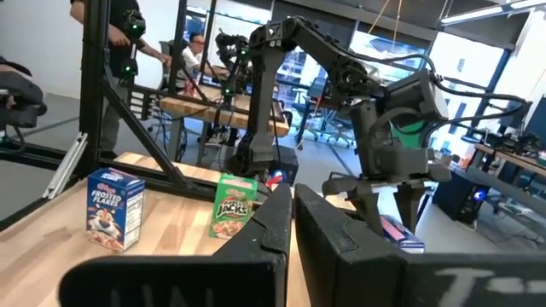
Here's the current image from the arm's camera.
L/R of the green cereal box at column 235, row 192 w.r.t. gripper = left
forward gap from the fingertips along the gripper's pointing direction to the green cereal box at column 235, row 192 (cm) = 37
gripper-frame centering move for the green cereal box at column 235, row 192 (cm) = left: 8, down: 20
